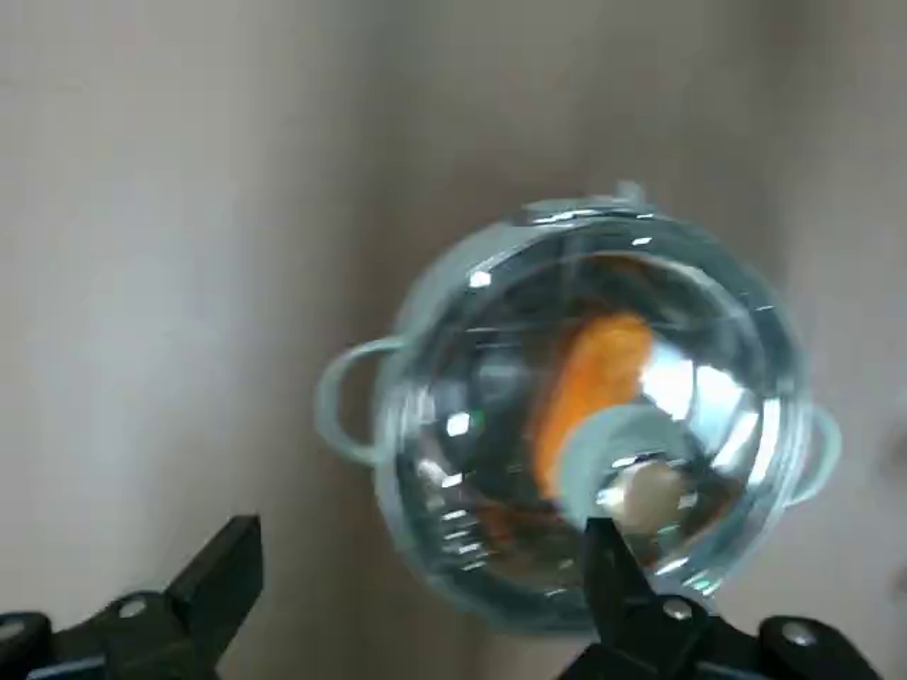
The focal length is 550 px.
Query: How far is the lid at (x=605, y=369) in front of your fingers, counting only the direction they point?
(A) 34.6 cm
(B) 20.4 cm
Result: B
Query: Identify whether the lid is left or right of the gripper in the image.
(A) left
(B) right
Result: B
